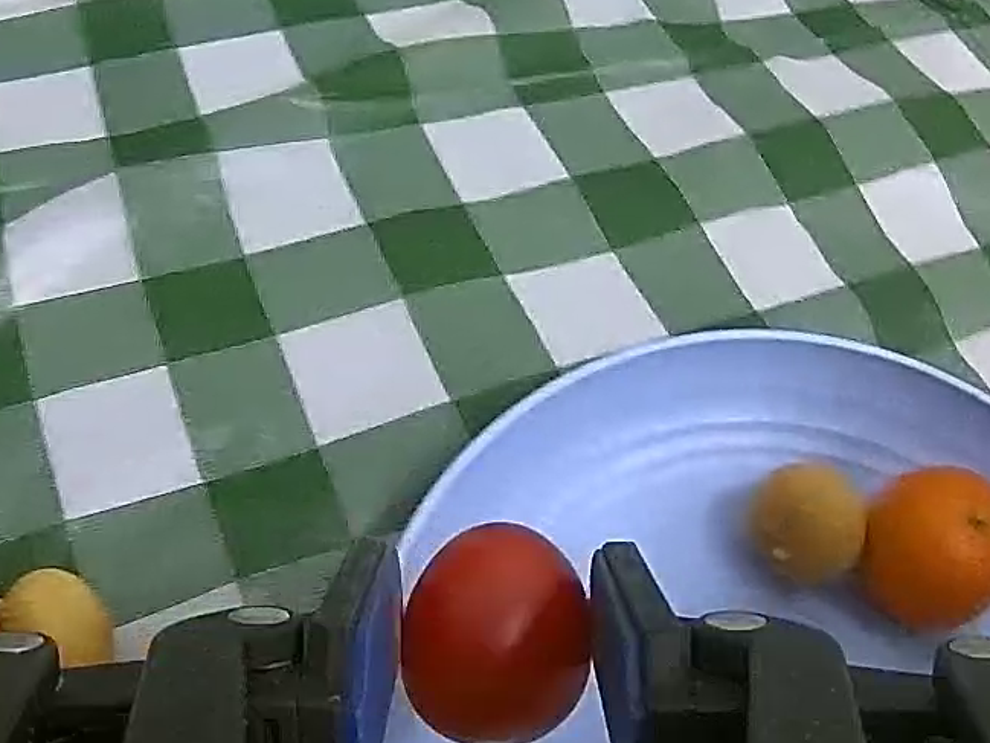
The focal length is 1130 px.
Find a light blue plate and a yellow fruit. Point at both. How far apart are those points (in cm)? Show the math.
Light blue plate: pixel (655, 443), depth ~ 25.5 cm
Yellow fruit: pixel (807, 511), depth ~ 23.5 cm
Difference across the image ~ 3.4 cm
Depth difference = 25.5 - 23.5 = 2.0 cm
Straight-line distance = sqrt(difference across the image**2 + depth difference**2) = sqrt(3.4**2 + 2.0**2) = 3.9 cm
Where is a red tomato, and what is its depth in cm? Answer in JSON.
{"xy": [495, 649], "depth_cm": 13.2}
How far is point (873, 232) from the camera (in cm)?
32.4
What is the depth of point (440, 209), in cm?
29.8
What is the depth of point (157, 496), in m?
0.237
